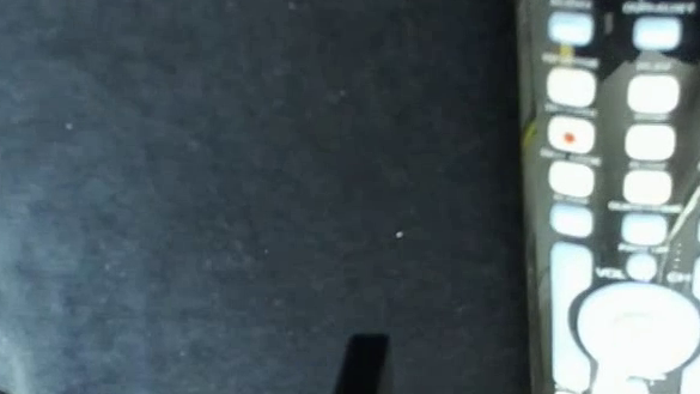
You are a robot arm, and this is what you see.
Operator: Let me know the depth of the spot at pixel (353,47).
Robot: about 0.167 meters
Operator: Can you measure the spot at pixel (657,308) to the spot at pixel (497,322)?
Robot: about 0.042 meters
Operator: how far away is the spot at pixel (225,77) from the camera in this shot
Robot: about 0.172 meters
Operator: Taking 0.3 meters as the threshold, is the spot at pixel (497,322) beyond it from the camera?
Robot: no
